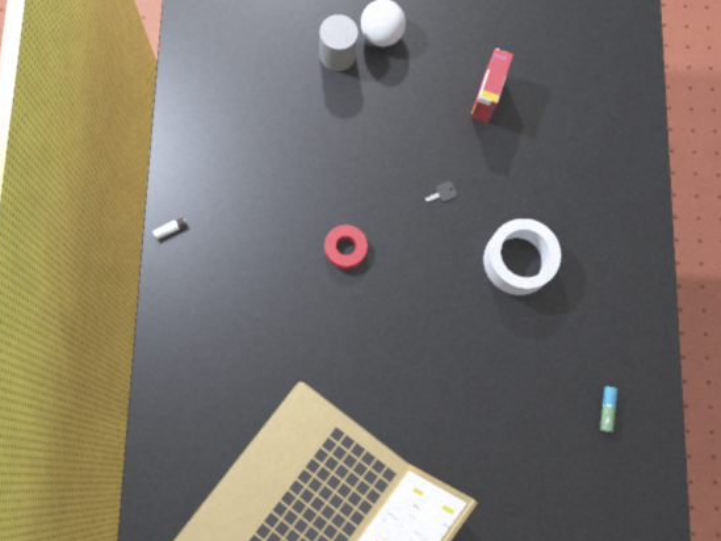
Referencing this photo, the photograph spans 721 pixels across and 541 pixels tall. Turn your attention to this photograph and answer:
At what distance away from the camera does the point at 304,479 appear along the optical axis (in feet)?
4.082

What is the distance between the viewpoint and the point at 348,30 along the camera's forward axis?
1.351 m

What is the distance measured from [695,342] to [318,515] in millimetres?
1112

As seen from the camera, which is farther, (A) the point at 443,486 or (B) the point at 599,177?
(B) the point at 599,177

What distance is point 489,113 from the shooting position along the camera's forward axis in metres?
1.374

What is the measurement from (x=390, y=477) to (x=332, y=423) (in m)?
0.114

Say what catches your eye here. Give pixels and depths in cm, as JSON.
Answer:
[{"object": "battery", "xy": [608, 409], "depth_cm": 128.8}, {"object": "box", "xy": [491, 86], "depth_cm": 133.9}, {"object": "ball", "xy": [382, 22], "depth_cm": 136.4}]

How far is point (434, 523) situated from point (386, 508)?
4.94 inches

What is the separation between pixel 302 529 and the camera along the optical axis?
1228mm

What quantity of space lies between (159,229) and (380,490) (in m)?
0.511

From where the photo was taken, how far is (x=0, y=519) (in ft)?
3.616

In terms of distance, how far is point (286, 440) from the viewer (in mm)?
1257

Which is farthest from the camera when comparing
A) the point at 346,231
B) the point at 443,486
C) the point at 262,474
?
the point at 346,231

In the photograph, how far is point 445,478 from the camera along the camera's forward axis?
1.268 m

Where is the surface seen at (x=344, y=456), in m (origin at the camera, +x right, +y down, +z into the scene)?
(-0.023, 0.270, 1.256)

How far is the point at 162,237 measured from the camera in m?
1.324

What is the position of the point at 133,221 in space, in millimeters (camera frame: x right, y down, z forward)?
(-476, -103, 1828)

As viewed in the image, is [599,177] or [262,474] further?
[599,177]
